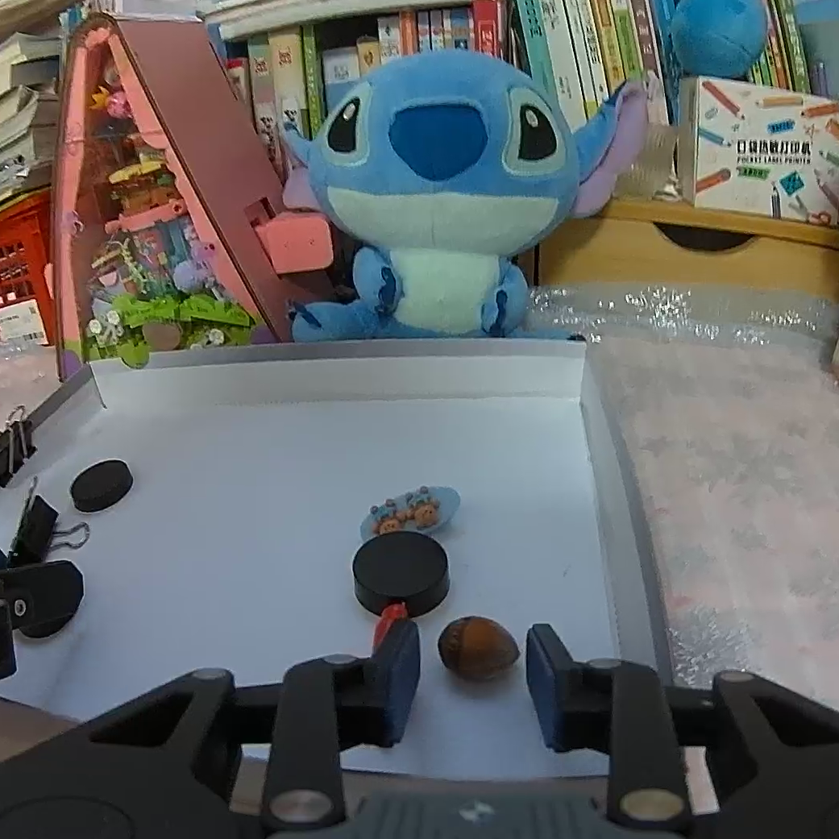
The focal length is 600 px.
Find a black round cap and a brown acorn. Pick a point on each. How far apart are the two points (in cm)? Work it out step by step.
Black round cap: pixel (402, 573), depth ≈ 20.2 cm
Brown acorn: pixel (476, 650), depth ≈ 17.3 cm
Gap across the image ≈ 3.1 cm
Depth gap = 20.2 − 17.3 = 2.9 cm
Distance = √(gap across the image² + depth gap²) = √(3.1² + 2.9²) = 4.2 cm
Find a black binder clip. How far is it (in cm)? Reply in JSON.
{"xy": [35, 529], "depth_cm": 21.9}
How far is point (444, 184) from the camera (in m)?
0.266
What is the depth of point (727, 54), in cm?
30.0
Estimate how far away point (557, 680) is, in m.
0.099
